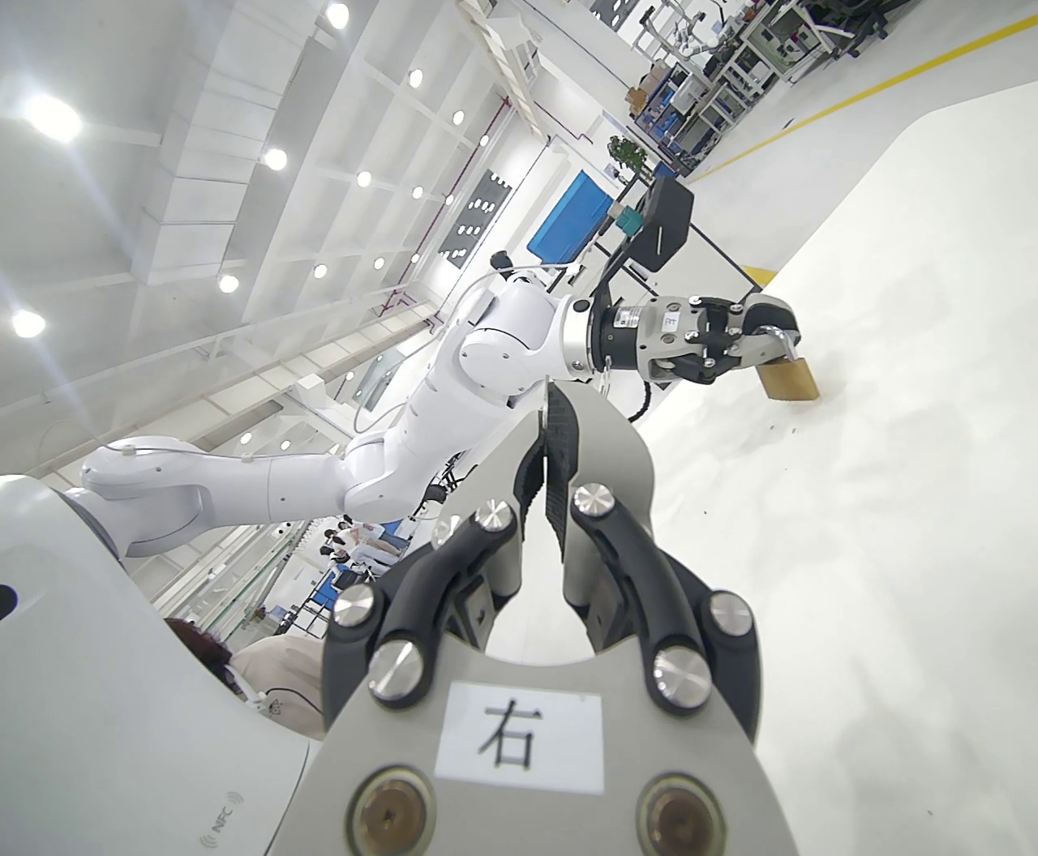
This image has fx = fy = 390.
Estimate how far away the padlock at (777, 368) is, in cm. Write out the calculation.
True size ≈ 3.3 cm
Edges: (759, 378), (800, 357)
Size in pixels = √((800 - 759)² + (378 - 357)²) = 46 px
Distance = focal length × true size / size in pixels = 390 × 3.3 / 46 = 28.0 cm
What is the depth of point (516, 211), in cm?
569.1
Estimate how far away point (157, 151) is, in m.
2.422
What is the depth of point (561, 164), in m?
5.525
